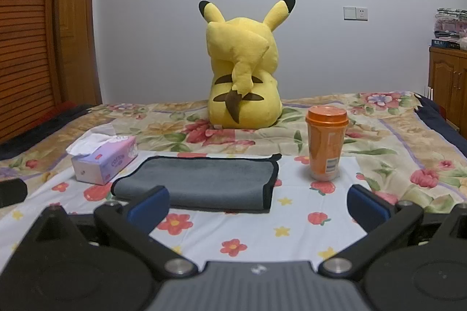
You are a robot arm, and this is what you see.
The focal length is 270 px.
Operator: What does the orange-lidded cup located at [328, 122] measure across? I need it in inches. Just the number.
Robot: 2.5
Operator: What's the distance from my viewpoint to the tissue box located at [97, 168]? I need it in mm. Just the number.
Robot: 472
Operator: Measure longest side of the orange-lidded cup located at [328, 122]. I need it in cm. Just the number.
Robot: 14.3
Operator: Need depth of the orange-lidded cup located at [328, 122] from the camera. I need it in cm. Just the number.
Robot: 46.0
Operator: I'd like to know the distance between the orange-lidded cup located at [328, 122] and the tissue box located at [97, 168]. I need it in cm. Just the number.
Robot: 45.8
